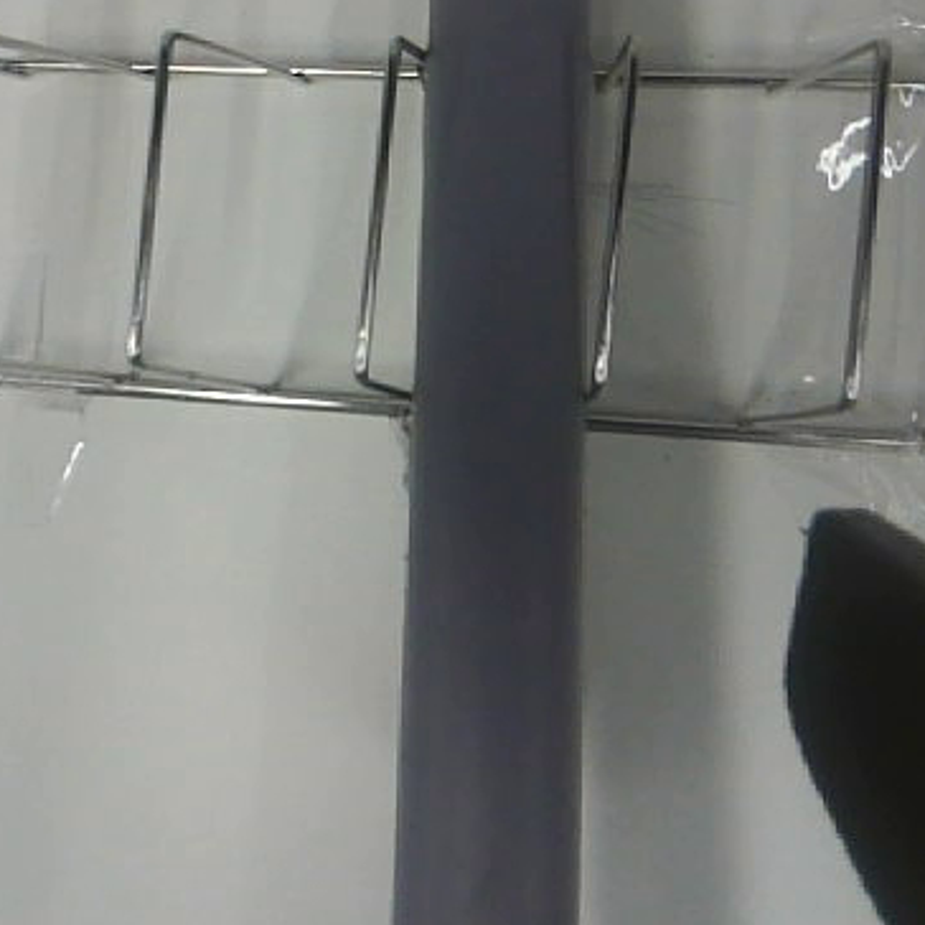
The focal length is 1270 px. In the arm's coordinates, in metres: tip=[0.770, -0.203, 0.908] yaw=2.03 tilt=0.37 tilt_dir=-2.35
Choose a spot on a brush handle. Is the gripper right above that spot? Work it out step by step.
Brush handle: at (496, 346)
Where the gripper would land: (427, 392)
Error right in the picture ~ 0.015 m
Error up in the picture ~ 0.017 m
Picture right, in the arm's axes = (cos(yaw), sin(yaw)) = (cos(2.03), sin(2.03)) = (-0.443, 0.896)
Picture up, in the arm's axes = (-sin(yaw), cos(yaw)) = (-0.896, -0.443)
Move = error right * picture right + error up * picture up = 0.015 * (-0.443, 0.896) + 0.017 * (-0.896, -0.443) = (-0.022, 0.006) m
Goal = tip + move = (0.770, -0.203) + (-0.022, 0.006) = (0.748, -0.197) m
Distance to move = sqrt((-0.022)**2 + 0.006**2) = 0.023 m
Lined up (within 0.02 m)? 0.023 >= 0.02, so no
